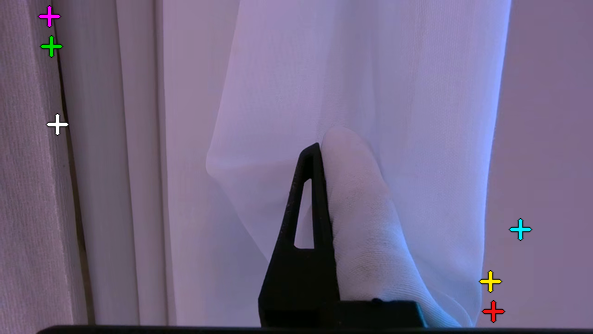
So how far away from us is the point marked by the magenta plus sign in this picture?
about 17.2 cm
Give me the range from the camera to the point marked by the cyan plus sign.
about 20.0 cm
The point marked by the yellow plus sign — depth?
about 21.5 cm
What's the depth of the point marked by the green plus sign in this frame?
about 17.4 cm
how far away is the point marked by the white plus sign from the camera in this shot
about 18.8 cm
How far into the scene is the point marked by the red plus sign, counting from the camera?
about 21.8 cm
